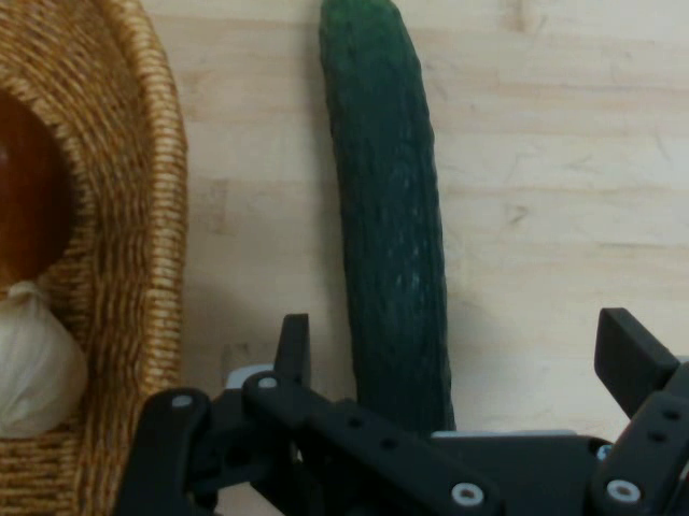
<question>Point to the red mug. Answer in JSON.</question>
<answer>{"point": null}</answer>
<question>Which one is farther, camera-wise: the spot at 173,214 or the basket? Answer in JSON.</question>
<answer>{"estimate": "basket"}</answer>
<question>Need depth of the spot at 298,218 from the camera. Use m. Answer in JSON.</question>
<answer>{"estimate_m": 0.269}</answer>
<question>Depth to the spot at 488,299, please. Use m. Answer in JSON.</question>
<answer>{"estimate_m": 0.268}</answer>
<question>Locate a cucumber with one point. Answer in JSON.</question>
<answer>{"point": [390, 235]}</answer>
